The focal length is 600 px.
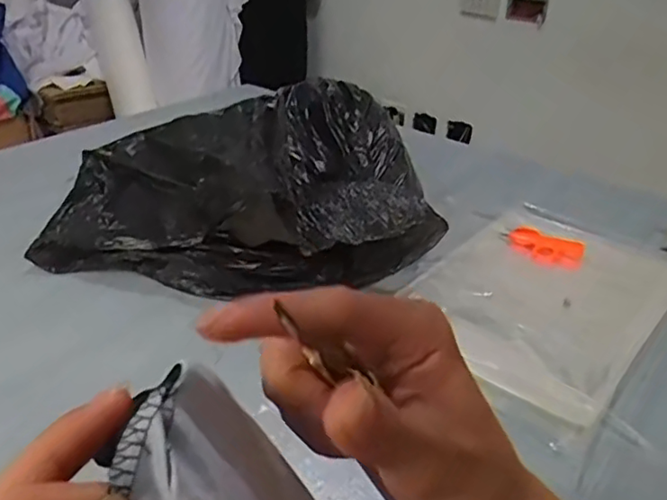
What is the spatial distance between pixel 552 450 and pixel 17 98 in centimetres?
213.7

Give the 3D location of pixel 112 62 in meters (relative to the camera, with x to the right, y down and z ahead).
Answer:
(-0.831, -0.704, 2.256)

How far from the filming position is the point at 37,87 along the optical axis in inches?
85.37

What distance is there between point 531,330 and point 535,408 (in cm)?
14.8

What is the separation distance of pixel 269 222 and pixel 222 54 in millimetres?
1658

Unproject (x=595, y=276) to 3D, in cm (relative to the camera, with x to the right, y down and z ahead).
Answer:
(34.0, 3.4, 78.0)

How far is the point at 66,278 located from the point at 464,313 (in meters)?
0.513

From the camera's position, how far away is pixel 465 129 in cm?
234.1

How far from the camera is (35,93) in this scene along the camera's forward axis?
2.155 m

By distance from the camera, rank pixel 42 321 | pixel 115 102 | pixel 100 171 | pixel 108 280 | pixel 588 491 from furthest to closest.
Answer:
pixel 115 102
pixel 100 171
pixel 108 280
pixel 42 321
pixel 588 491

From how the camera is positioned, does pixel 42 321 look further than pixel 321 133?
No

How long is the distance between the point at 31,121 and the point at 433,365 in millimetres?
2296

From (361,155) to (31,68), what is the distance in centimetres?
186.1

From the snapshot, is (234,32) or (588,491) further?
(234,32)

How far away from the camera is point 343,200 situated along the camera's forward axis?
733 millimetres

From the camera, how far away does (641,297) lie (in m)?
0.766

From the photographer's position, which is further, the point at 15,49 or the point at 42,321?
the point at 15,49

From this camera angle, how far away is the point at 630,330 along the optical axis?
703 mm

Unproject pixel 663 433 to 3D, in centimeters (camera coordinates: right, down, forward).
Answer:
(31.1, 17.2, 56.5)

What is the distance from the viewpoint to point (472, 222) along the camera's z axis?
933 millimetres

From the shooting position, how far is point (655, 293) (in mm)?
777

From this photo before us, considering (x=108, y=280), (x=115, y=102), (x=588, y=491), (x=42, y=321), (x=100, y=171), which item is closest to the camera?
(x=588, y=491)

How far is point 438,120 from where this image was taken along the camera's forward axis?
2.389m
